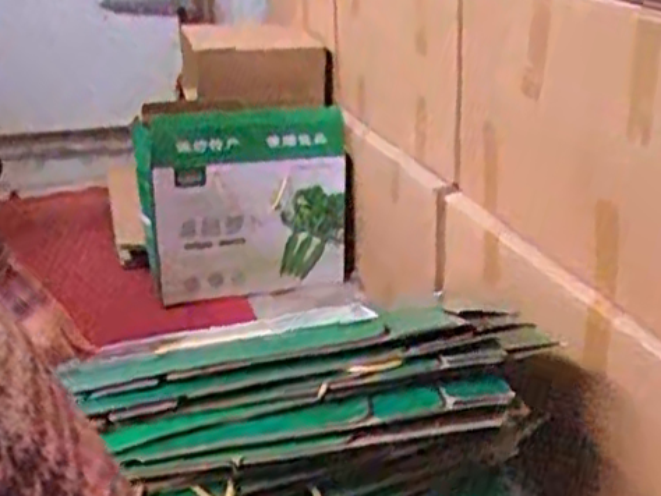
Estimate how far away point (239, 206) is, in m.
1.651
